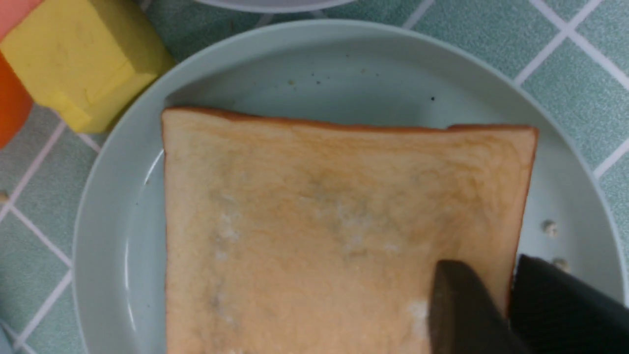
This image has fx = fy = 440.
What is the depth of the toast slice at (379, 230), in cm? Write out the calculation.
Actual span ≈ 9.6 cm
Opposite edges: (166, 230), (520, 230)
Apparent span = 520 - 166 = 354 px
Distance from the camera = focal length · actual span / apparent span = 440 · 9.6 / 354 = 11.9 cm
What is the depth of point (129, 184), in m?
0.168
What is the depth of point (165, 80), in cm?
14.2
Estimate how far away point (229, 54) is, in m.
0.144
